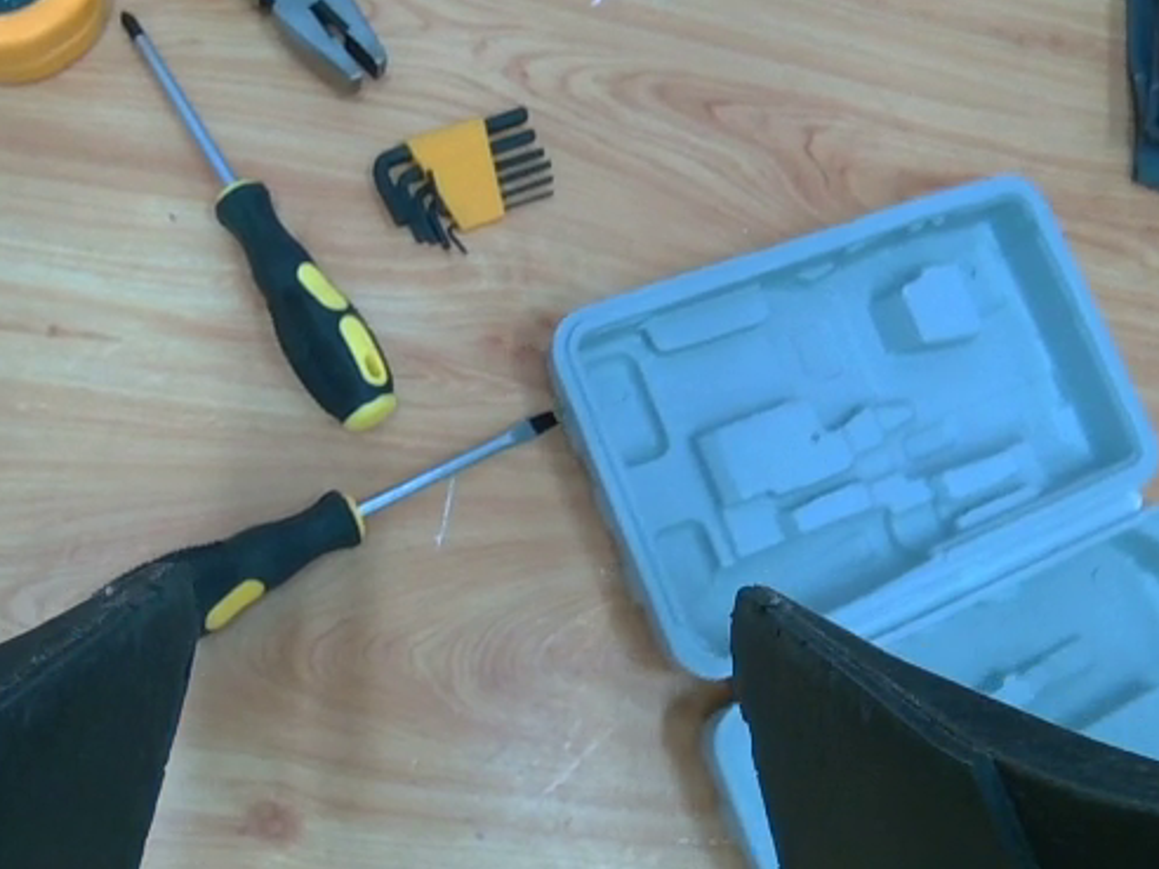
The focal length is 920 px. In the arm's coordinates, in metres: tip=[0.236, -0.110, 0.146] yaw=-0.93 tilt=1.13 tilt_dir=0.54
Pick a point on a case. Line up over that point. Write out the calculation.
Case: pixel (877, 418)
Spot straight below the gripper: (369, 651)
Error right in the picture ≈ 0.169 m
Error up in the picture ≈ 0.083 m
Picture right, in the arm's axes = (cos(yaw), sin(yaw)) = (cos(-0.93), sin(-0.93)) = (0.598, -0.802)
Picture up, in the arm's axes = (-sin(yaw), cos(yaw)) = (0.802, 0.598)
Move = error right × picture right + error up × picture up = 0.169 × (0.598, -0.802) + 0.083 × (0.802, 0.598) = (0.168, -0.086) m
New position = tip + move = (0.236, -0.110) + (0.168, -0.086) = (0.404, -0.196) m
Distance to move = √(0.168² + (-0.086)²) = 0.189 m
Lined up before the move (within 0.02 m)? 0.189 ≥ 0.02, so no
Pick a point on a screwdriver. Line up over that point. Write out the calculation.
Screwdriver: pixel (333, 349)
Spot straight below the gripper: (369, 651)
Error right in the picture ≈ -0.017 m
Error up in the picture ≈ 0.084 m
Picture right, in the arm's axes = (cos(yaw), sin(yaw)) = (cos(-0.93), sin(-0.93)) = (0.598, -0.802)
Picture up, in the arm's axes = (-sin(yaw), cos(yaw)) = (0.802, 0.598)
Move = error right × picture right + error up × picture up = -0.017 × (0.598, -0.802) + 0.084 × (0.802, 0.598) = (0.057, 0.064) m
New position = tip + move = (0.236, -0.110) + (0.057, 0.064) = (0.293, -0.046) m
Distance to move = √(0.057² + 0.064²) = 0.086 m
Lined up before the move (within 0.02 m)? 0.086 ≥ 0.02, so no
